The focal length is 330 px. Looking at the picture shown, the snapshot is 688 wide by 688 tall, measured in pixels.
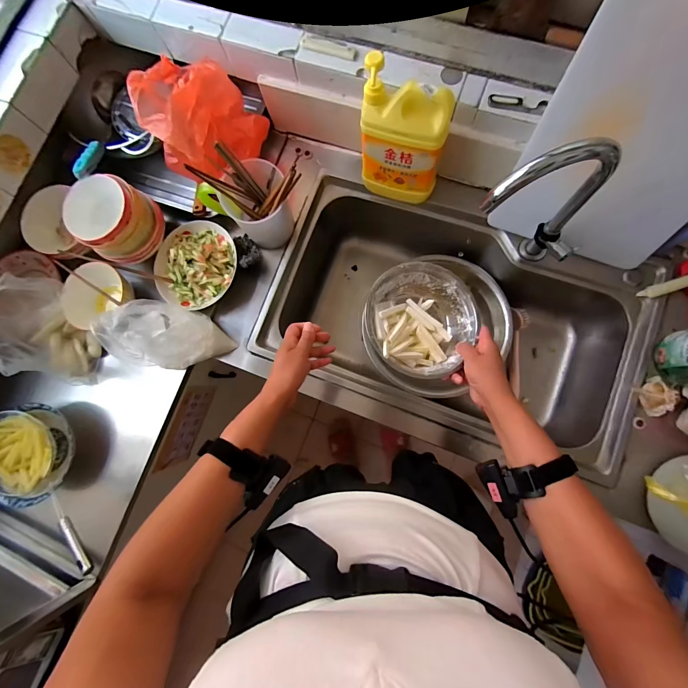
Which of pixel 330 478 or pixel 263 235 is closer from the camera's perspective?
pixel 263 235

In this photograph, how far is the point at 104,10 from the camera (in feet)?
2.236

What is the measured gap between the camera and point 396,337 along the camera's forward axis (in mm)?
519

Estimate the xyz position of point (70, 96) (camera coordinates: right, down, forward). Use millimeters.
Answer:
(-622, -563, 744)

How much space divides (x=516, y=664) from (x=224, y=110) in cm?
80.8

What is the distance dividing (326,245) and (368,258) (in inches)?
4.99

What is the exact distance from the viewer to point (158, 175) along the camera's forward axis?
852 millimetres

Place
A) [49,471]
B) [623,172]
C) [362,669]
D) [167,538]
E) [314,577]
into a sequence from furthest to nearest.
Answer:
[49,471]
[623,172]
[167,538]
[314,577]
[362,669]

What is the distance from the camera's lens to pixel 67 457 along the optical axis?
71.3 cm

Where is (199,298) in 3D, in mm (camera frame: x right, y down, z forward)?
(-321, -100, 726)

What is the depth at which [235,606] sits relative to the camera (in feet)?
1.116

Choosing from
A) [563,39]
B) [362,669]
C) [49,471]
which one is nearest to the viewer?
[362,669]

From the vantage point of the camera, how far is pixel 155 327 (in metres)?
0.686

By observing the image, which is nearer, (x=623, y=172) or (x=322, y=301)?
(x=623, y=172)

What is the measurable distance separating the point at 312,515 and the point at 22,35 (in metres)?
1.095

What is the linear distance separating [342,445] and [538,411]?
2.663ft

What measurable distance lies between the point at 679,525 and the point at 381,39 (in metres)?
0.987

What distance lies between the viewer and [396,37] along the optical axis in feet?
1.885

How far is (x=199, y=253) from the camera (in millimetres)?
687

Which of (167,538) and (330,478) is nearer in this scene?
(167,538)

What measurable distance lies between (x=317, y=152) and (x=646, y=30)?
59.0 cm

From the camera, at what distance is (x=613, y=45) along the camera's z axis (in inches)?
18.78

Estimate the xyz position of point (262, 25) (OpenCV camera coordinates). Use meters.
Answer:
(-0.158, -0.618, 0.635)
